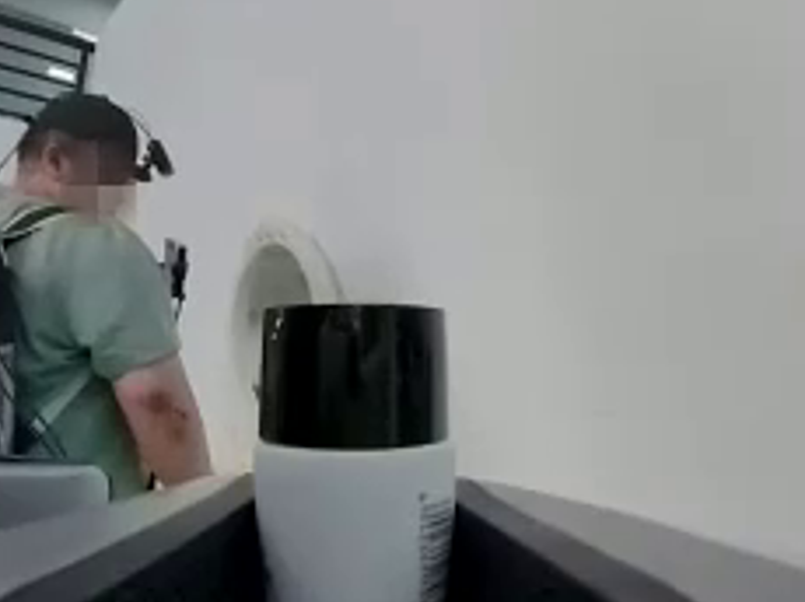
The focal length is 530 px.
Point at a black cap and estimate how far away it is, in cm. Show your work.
Position in the image: (348, 372)
Endpoints: (353, 306), (353, 449)
Apparent size = 449 - 306 = 143 px
Real size ≈ 2.3 cm
Depth = focal length * real size / apparent size = 530 * 2.3 / 143 = 8.5 cm
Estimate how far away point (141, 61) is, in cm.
281.1
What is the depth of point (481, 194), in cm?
115.2
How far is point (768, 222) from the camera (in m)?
0.742
